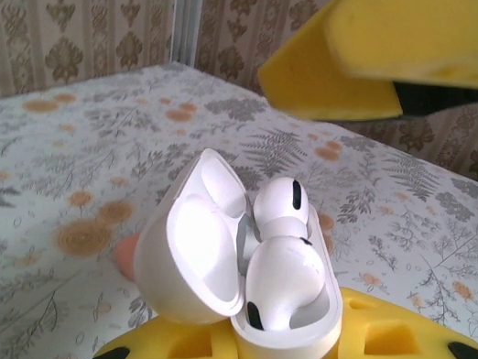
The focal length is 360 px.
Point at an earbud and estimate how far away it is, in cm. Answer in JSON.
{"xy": [285, 278], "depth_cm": 6.3}
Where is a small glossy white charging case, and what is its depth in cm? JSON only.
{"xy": [198, 242], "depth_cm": 6.5}
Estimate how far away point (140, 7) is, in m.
0.669
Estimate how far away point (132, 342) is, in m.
0.065
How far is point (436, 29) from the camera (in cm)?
7.3
